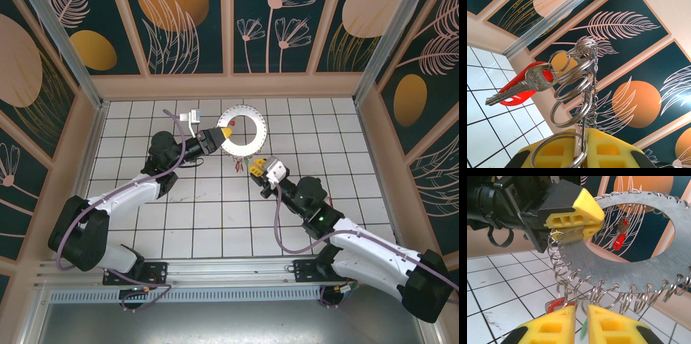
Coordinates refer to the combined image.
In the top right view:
Need depth of the surface at (x=499, y=141) from the camera. I need it in cm. -> about 40.1 centimeters
If you measured straight from the surface at (x=685, y=60) to the surface at (x=650, y=55) with a ruler, what would you get? I need it in cm. -> about 15.2 centimeters
Work out how far the surface at (x=610, y=83) is from the camera's viewpoint. I need it in cm. -> about 69.0 centimeters
